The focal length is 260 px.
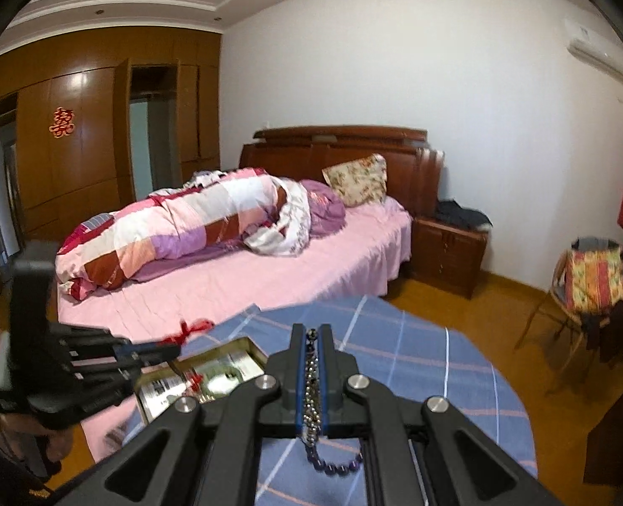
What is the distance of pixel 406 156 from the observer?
1.683 metres

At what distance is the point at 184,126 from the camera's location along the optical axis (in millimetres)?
2492

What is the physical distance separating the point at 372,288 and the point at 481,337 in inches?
29.17

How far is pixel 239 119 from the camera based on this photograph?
2.725 meters

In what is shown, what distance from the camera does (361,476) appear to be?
20.8 cm

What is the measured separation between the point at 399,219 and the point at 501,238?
908mm

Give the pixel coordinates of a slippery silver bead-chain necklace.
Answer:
(312, 382)

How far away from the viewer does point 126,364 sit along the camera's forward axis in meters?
0.142

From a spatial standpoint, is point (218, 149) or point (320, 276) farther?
point (218, 149)

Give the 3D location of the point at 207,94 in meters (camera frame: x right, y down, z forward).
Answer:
(-1.300, -2.025, 2.629)

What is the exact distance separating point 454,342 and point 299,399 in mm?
434

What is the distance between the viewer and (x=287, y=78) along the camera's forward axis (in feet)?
7.192

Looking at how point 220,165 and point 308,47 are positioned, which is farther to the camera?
point 220,165

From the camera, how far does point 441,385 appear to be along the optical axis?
320mm

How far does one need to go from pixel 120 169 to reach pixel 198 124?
113.9 cm

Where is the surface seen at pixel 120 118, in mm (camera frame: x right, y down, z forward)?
(-1858, -1361, 1750)

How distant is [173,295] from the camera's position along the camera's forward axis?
0.777 m

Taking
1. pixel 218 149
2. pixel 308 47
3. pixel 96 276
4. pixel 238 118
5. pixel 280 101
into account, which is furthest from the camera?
pixel 218 149
